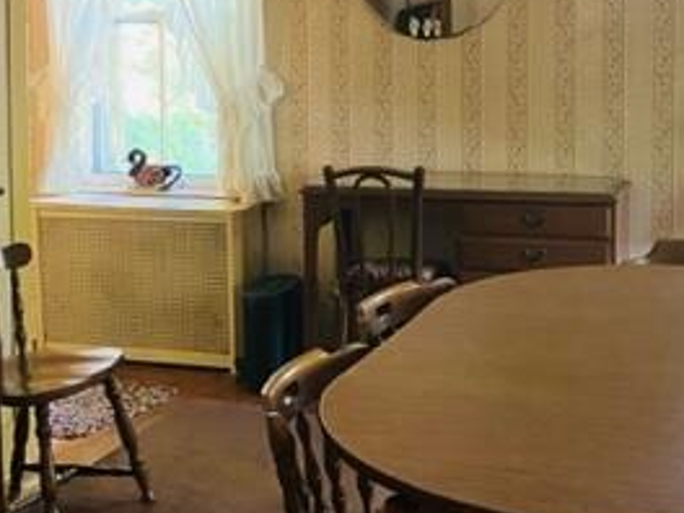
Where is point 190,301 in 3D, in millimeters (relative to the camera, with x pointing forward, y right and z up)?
(5180, -616, -180)

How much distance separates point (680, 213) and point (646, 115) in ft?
1.28

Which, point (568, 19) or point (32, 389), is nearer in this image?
point (32, 389)

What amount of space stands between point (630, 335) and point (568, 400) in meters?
0.45

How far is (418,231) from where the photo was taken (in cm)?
444

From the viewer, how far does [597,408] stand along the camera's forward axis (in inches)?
84.4

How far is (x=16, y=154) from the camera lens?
3903 mm

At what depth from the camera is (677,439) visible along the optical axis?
200 cm

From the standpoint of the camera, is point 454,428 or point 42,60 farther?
point 42,60

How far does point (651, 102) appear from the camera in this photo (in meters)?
4.66

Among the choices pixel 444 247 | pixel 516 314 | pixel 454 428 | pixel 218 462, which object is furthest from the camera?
pixel 444 247

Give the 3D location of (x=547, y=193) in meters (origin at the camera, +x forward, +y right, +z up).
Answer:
(4.39, 0.72, 0.22)

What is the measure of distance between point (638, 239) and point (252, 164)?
156 centimetres

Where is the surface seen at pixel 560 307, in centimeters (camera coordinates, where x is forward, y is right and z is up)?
(284, 49, -11)

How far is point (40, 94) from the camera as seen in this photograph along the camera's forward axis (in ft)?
17.7

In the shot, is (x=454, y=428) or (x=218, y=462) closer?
(x=454, y=428)

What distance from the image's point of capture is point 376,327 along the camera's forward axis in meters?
2.83

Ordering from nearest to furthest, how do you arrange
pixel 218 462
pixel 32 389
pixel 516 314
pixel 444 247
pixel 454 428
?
pixel 454 428 < pixel 516 314 < pixel 32 389 < pixel 218 462 < pixel 444 247

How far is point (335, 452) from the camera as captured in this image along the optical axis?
81.2 inches

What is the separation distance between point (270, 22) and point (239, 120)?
0.43 m

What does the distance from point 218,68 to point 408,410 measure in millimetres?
3210

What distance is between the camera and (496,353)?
2476 mm

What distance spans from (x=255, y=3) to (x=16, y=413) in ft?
6.84
